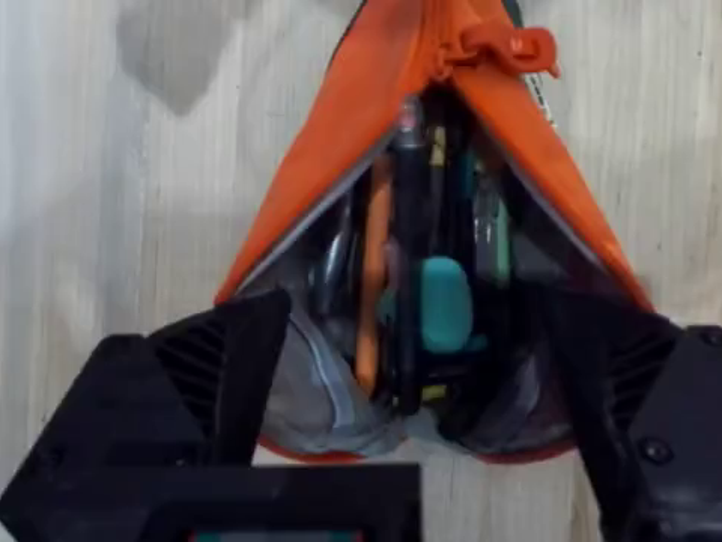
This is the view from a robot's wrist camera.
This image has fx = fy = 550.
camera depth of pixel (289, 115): 11 in
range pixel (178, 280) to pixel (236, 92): 4 in
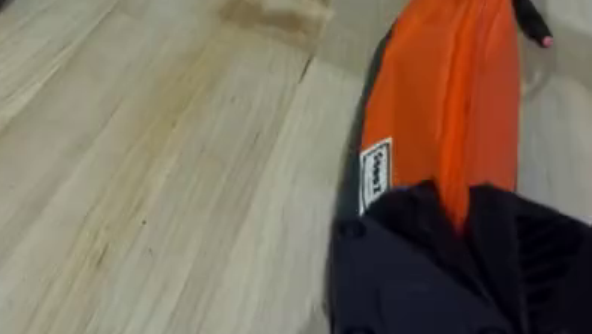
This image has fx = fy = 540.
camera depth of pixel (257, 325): 9 in
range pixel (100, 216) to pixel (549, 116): 11 in
